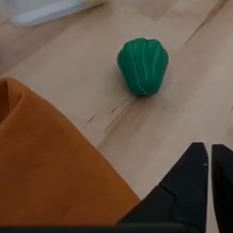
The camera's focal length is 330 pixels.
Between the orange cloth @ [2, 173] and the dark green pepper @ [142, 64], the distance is 17 cm.
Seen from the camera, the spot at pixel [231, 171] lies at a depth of 8 cm.
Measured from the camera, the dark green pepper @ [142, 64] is 31 cm away.
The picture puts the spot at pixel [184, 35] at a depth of 40 cm.
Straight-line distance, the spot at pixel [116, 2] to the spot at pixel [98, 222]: 29 cm.
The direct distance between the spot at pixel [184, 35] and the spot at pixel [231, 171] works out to 34 cm.
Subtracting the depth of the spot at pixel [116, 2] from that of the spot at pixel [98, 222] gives -20 cm.
